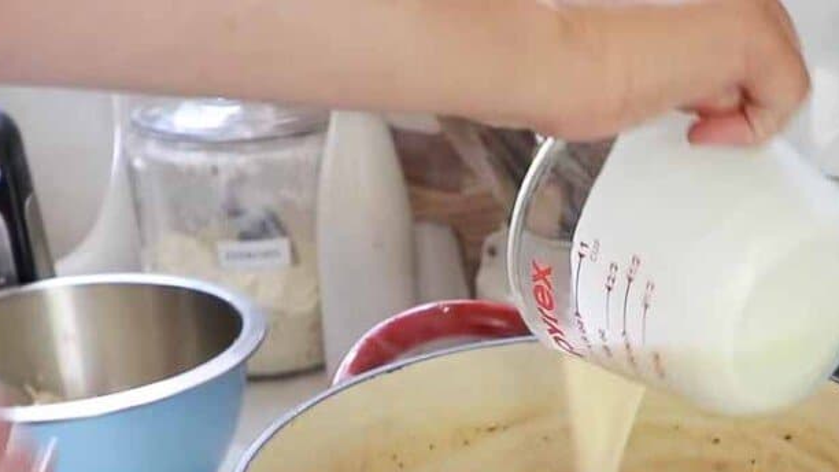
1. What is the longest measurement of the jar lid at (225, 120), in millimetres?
108
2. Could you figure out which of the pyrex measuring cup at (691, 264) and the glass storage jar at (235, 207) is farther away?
glass storage jar
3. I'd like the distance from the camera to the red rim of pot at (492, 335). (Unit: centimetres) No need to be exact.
99
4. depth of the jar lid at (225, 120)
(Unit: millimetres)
1181
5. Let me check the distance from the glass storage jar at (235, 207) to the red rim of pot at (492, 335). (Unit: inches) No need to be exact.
10
